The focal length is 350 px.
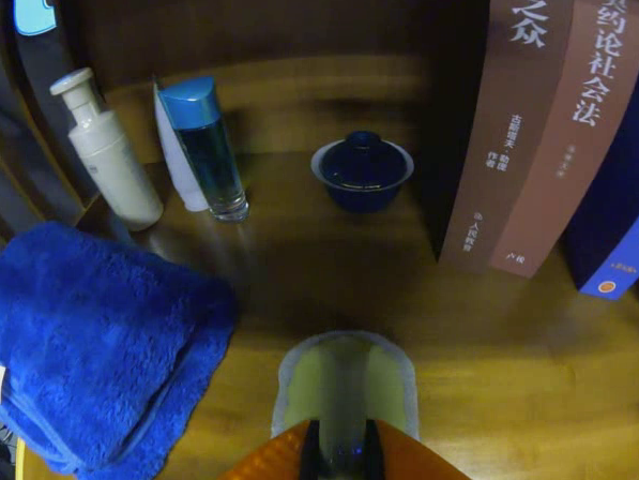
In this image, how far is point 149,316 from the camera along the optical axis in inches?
6.13

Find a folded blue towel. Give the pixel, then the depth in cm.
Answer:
[90, 338], 14.7 cm

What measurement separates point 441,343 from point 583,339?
4.26 inches

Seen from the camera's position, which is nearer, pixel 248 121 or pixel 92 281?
pixel 92 281

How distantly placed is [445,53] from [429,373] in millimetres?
282

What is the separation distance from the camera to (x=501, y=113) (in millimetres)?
140

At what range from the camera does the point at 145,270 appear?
0.18 meters

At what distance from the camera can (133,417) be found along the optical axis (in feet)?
0.43

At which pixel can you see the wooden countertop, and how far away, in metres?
(507, 371), 0.175 metres

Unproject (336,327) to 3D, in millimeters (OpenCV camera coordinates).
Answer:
(10, 62, 211)

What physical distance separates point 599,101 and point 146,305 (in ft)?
0.82

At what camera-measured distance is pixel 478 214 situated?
0.631ft

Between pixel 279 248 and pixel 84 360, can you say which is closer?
pixel 84 360

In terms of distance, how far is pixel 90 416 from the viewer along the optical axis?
0.12 m

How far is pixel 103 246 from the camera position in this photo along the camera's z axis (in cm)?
19.2

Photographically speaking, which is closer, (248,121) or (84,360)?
(84,360)

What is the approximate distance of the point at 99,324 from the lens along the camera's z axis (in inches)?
6.00

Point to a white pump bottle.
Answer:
(109, 156)

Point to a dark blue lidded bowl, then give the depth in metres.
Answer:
(362, 169), 0.250 metres

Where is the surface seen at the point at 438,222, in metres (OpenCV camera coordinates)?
(0.095, -0.018, 0.272)

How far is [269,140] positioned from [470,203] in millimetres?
230

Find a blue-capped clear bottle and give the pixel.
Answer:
(207, 151)
